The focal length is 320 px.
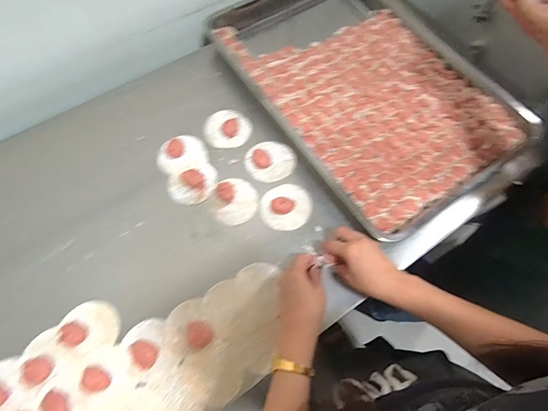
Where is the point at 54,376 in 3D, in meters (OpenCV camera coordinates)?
(-0.314, 0.244, 0.460)

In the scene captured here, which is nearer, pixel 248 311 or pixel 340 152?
pixel 248 311

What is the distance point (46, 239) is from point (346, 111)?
57.5cm

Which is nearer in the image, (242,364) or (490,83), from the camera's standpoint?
(242,364)

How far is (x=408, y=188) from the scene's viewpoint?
0.55m

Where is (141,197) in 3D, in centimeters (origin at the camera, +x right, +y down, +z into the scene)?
(-23.1, -1.4, 55.9)

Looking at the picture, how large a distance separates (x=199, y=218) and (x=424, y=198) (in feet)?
1.26

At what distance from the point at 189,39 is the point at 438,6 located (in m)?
0.62

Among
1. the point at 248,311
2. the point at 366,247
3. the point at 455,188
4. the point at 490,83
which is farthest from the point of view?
the point at 490,83

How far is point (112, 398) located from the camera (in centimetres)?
46.3

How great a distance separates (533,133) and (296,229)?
0.47 m

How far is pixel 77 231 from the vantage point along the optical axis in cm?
54.3

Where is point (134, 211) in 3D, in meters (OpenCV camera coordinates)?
(-0.239, 0.011, 0.554)

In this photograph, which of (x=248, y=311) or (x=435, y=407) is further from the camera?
(x=248, y=311)

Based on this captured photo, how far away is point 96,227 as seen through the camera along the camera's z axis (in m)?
0.55

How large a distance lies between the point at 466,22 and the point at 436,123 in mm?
356

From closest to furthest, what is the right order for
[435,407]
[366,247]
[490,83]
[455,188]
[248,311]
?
[435,407] → [366,247] → [248,311] → [455,188] → [490,83]

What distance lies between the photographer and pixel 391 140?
585 millimetres

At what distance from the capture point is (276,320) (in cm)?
48.7

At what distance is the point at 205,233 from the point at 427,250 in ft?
1.24

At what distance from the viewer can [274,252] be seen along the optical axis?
21.42 inches

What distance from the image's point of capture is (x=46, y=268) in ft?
1.72

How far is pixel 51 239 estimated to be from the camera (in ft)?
1.78
